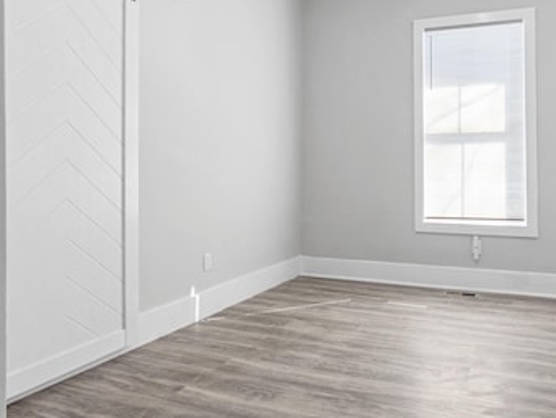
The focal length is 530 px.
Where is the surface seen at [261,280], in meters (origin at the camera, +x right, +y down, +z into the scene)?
(-0.11, 0.57, 4.50)

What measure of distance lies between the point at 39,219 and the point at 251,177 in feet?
6.27

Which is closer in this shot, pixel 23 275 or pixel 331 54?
pixel 23 275

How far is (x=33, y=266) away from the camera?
2636 millimetres

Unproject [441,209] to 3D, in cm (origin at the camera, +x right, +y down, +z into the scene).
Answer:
(144, 1, 453)

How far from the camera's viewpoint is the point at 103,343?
3024 millimetres

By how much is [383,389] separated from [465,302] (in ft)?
5.65

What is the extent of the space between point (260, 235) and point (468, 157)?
190cm

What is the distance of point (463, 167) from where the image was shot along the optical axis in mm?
4411

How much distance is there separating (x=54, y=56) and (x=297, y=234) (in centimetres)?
289

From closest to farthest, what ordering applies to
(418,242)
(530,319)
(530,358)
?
(530,358), (530,319), (418,242)

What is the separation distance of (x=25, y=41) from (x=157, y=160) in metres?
1.04

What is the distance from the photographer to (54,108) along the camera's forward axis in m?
2.68

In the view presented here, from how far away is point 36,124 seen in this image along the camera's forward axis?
8.52 ft

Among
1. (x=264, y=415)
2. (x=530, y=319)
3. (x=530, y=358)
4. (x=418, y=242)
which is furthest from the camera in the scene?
(x=418, y=242)

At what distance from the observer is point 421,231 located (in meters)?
4.55

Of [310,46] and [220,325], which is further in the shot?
[310,46]

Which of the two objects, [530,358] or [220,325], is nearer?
[530,358]

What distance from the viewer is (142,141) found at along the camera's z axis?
3.23 metres

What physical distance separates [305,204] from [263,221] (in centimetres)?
72

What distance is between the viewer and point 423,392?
8.05ft

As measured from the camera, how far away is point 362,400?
2407mm

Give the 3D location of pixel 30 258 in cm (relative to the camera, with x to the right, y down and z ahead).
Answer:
(-110, 21, 262)
